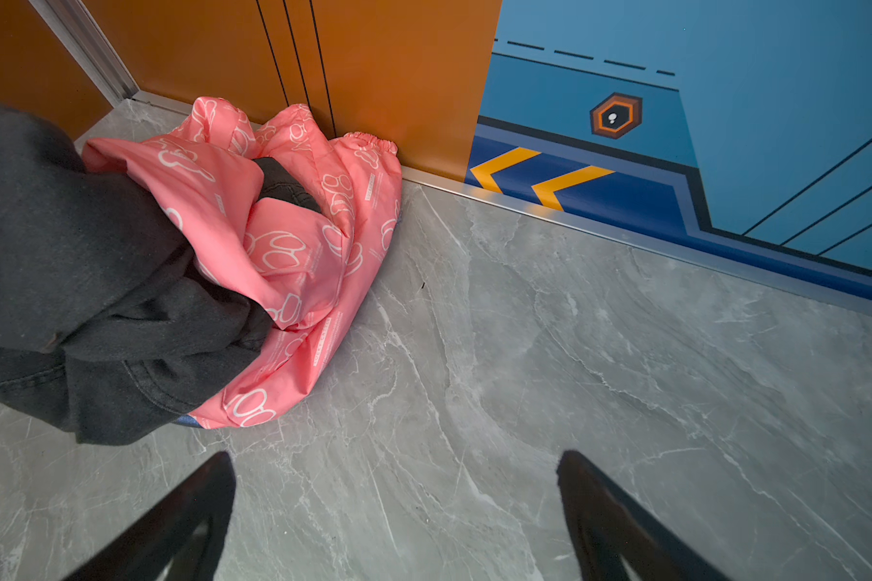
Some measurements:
Is the pixel column number of the salmon-pink printed cloth located at (298, 259) higher than that of the image's centre column?
no
A hand reaching in from which edge of the photo is more likely to knock the salmon-pink printed cloth located at (298, 259), left or right?
left
